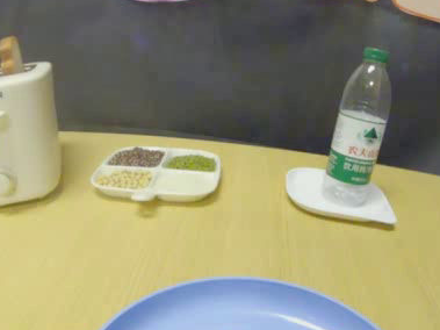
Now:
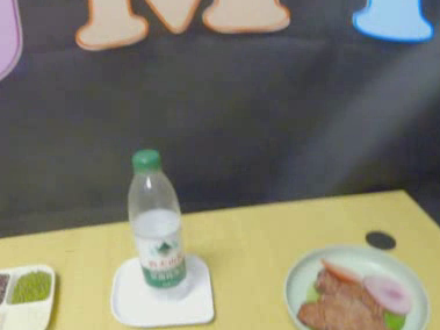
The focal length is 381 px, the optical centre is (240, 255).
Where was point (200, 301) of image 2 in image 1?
[379, 211]
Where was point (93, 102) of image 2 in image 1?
[284, 38]
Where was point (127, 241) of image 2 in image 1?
[291, 162]
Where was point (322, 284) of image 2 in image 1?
out of view
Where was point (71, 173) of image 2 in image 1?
[239, 99]
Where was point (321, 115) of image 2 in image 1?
out of view
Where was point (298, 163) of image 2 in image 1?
out of view
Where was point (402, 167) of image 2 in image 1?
out of view
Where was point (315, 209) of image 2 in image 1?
out of view
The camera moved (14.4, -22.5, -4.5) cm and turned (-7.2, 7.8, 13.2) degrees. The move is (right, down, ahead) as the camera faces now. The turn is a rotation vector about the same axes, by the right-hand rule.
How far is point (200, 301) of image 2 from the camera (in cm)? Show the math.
In image 1: (379, 211)
Lens distortion: too large to triangulate
Estimated depth: about 51.6 cm
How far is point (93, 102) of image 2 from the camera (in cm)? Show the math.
In image 1: (284, 38)
Lens distortion: too large to triangulate
Estimated depth: about 57.4 cm
